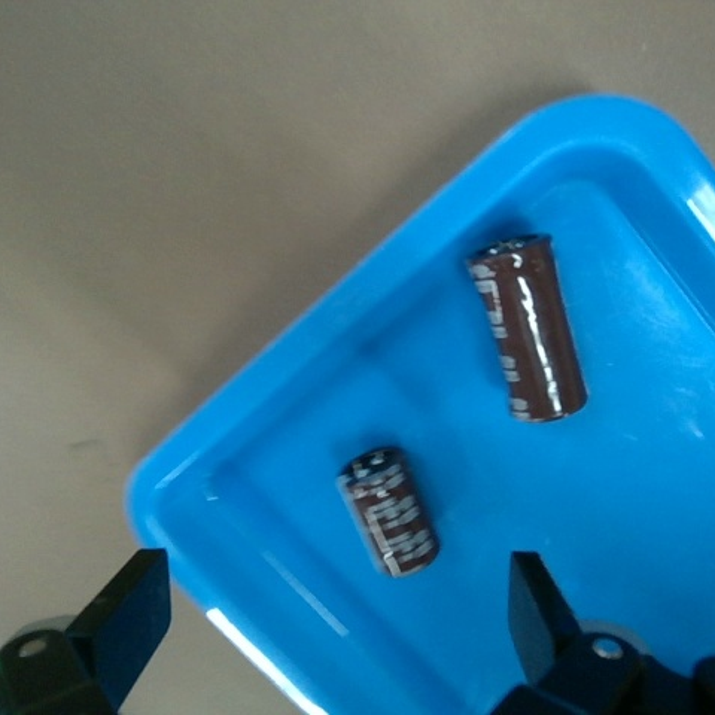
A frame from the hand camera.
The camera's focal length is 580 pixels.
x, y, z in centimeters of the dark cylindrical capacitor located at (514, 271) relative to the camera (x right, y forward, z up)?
(4.5, 18.5, 3.0)

